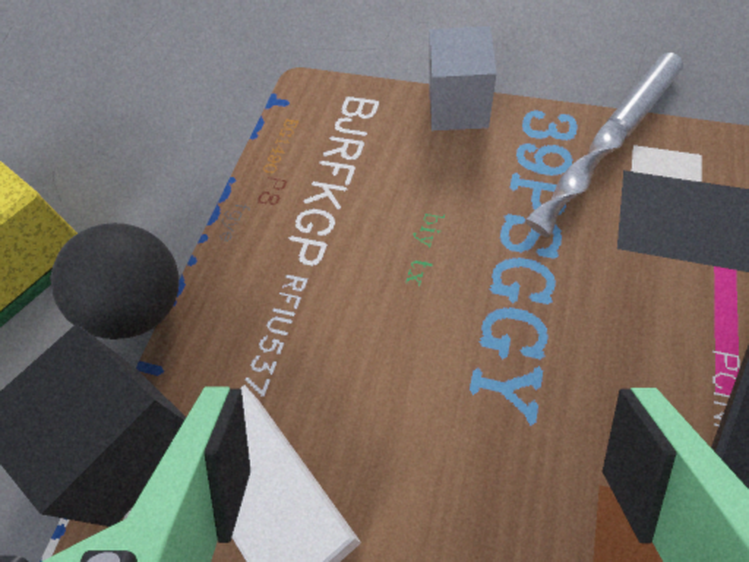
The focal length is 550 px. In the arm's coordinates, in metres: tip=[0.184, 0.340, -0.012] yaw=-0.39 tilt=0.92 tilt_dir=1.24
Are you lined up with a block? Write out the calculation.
Block: at (284, 501)
Spot straight below the gripper: (426, 488)
Offset right in the image ~ -0.043 m
Offset up in the image ~ -0.007 m
Image right, in the arm's axes = (cos(yaw), sin(yaw)) = (cos(-0.39), sin(-0.39)) = (0.925, -0.380)
Image up, in the arm's axes = (-sin(yaw), cos(yaw)) = (0.380, 0.925)
Move = offset right * image right + offset up * image up = -0.043 * (0.925, -0.380) + (-0.007) * (0.380, 0.925) = (-0.042, 0.010) m
New position = tip + move = (0.184, 0.340) + (-0.042, 0.010) = (0.142, 0.350) m
Length of the move = sqrt((-0.042)**2 + 0.010**2) = 0.043 m
Lined up (within 0.02 m)? 0.043 >= 0.02, so no
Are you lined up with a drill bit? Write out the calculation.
Drill bit: at (607, 139)
Spot straight below the gripper: (426, 488)
Offset right in the image ~ 0.083 m
Offset up in the image ~ 0.138 m
Image right, in the arm's axes = (cos(yaw), sin(yaw)) = (cos(-0.39), sin(-0.39)) = (0.925, -0.380)
Image up, in the arm's axes = (-sin(yaw), cos(yaw)) = (0.380, 0.925)
Move = offset right * image right + offset up * image up = 0.083 * (0.925, -0.380) + 0.138 * (0.380, 0.925) = (0.129, 0.096) m
New position = tip + move = (0.184, 0.340) + (0.129, 0.096) = (0.313, 0.436) m
Length of the move = sqrt(0.129**2 + 0.096**2) = 0.161 m
Lined up (within 0.02 m)? 0.161 >= 0.02, so no
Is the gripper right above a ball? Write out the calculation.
Ball: at (114, 280)
Spot straight below the gripper: (426, 488)
Offset right in the image ~ -0.102 m
Offset up in the image ~ 0.061 m
Image right, in the arm's axes = (cos(yaw), sin(yaw)) = (cos(-0.39), sin(-0.39)) = (0.925, -0.380)
Image up, in the arm's axes = (-sin(yaw), cos(yaw)) = (0.380, 0.925)
Move = offset right * image right + offset up * image up = -0.102 * (0.925, -0.380) + 0.061 * (0.380, 0.925) = (-0.071, 0.095) m
New position = tip + move = (0.184, 0.340) + (-0.071, 0.095) = (0.113, 0.435) m
Length of the move = sqrt((-0.071)**2 + 0.095**2) = 0.119 m
Lined up (within 0.02 m)? 0.119 >= 0.02, so no
